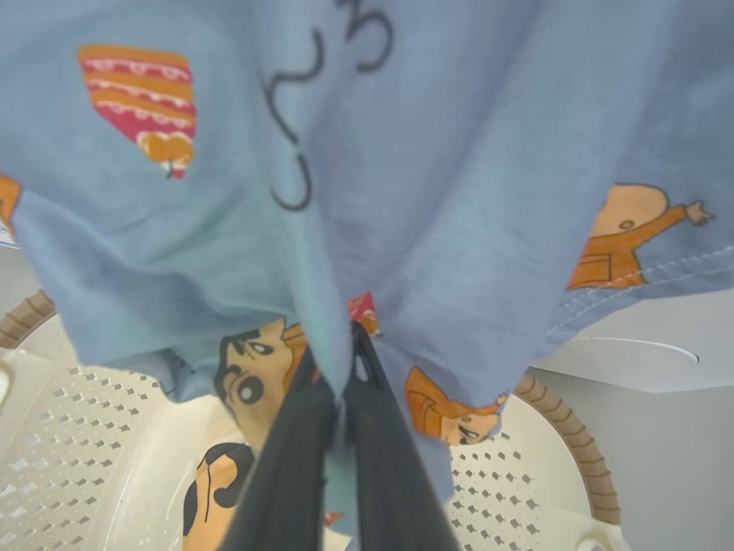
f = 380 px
**Which has the larger distance to the camera, the spot at pixel (214, 467) or the spot at pixel (554, 514)?
Options: the spot at pixel (554, 514) | the spot at pixel (214, 467)**
the spot at pixel (214, 467)

**For the spot at pixel (633, 386) and the spot at pixel (474, 480), whose distance to the camera is larger?
Options: the spot at pixel (474, 480) | the spot at pixel (633, 386)**
the spot at pixel (633, 386)

**What distance separates the spot at pixel (114, 497) from the camera?
Options: 105.1cm | 23.4cm | 38.6cm | 63.7cm**
23.4cm

**Need to know the nearer one: the spot at pixel (685, 404) or the spot at pixel (184, 439).
Options: the spot at pixel (184, 439) | the spot at pixel (685, 404)**
the spot at pixel (184, 439)

**Estimate the distance that separates the spot at pixel (214, 467) and the spot at pixel (474, 480).
Options: 15.5cm | 7.1cm**
15.5cm

